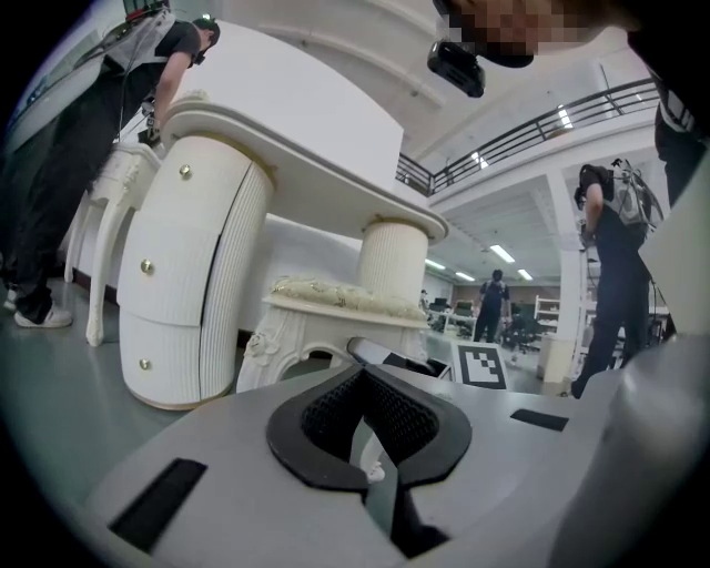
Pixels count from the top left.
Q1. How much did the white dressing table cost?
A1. Can't tell from the photo.

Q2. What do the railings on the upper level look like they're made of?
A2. They look like they're made of dark metal.

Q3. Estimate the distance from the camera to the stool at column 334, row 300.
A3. 19.8 centimeters

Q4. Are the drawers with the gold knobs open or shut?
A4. The drawers are shut.

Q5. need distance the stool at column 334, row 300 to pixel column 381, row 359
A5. 8.7 centimeters

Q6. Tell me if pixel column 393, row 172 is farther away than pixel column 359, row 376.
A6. Yes

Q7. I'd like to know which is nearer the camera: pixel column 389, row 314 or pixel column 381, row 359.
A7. Pixel column 381, row 359

